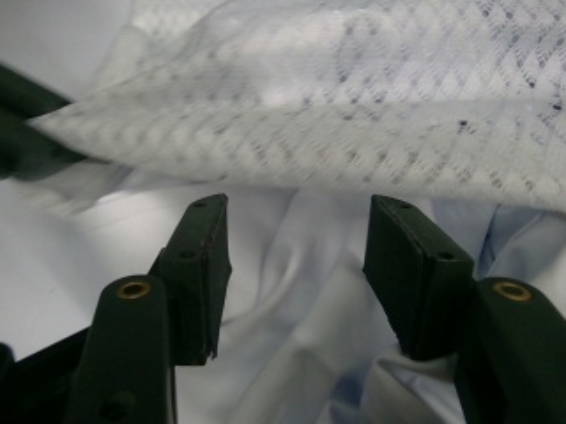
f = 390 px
The depth of the point at (89, 237) is 163 mm.
The depth of the point at (27, 22) is 190 mm.
The depth of the point at (393, 237) is 85 mm.
The depth of the point at (110, 228) is 166 mm.
The depth of the point at (16, 64) is 182 mm.
The depth of the point at (175, 258) is 71 mm.
Seen from the camera, the point at (89, 27) lies at a depth of 194 mm.
From the point at (16, 64) to the point at (175, 258) it is 177 mm.
